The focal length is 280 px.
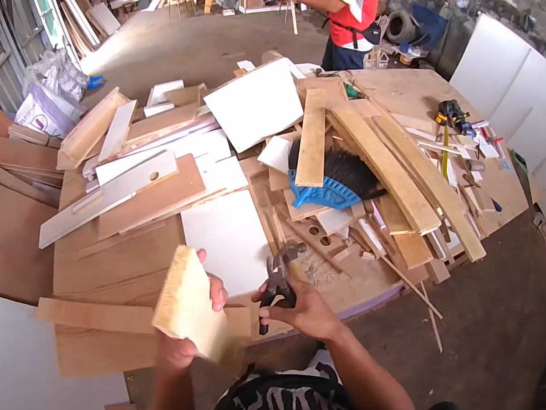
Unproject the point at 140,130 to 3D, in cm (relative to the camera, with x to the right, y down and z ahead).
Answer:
(-52.3, -30.1, 100.2)

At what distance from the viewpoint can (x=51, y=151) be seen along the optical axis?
1612 mm

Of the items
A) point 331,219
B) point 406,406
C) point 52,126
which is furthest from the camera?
point 52,126

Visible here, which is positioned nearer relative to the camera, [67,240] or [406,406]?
[406,406]

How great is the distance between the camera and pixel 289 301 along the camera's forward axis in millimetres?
451

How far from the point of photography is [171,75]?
2577 millimetres

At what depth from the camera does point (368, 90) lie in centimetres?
135.1

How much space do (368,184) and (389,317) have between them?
0.885 metres

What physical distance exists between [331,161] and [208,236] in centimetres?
48.6

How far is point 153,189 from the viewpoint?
2.780ft

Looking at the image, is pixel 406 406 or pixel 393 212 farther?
pixel 393 212

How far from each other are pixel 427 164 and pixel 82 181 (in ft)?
4.535

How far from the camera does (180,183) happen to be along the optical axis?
85.5 centimetres

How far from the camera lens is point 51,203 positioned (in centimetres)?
126.6

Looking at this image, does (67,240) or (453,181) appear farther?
(453,181)

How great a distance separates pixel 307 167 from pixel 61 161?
39.94 inches

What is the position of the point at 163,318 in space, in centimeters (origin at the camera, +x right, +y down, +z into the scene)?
(-8.9, 9.2, 20.2)

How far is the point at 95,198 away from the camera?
2.820 feet

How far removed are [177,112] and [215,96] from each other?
340 mm

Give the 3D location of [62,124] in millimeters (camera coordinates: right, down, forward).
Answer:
(-1678, -675, 1716)

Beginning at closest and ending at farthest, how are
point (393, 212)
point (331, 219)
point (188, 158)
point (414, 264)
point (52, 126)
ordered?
1. point (414, 264)
2. point (393, 212)
3. point (331, 219)
4. point (188, 158)
5. point (52, 126)

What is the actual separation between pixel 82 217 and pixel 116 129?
0.403 m

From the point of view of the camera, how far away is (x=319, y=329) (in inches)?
15.99
